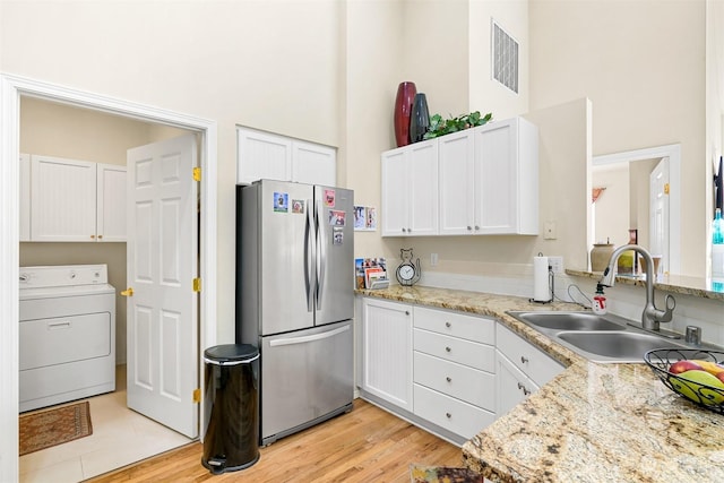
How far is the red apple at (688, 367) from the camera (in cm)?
100.8
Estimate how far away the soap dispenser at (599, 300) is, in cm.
217.6
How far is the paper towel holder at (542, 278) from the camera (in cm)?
270.6
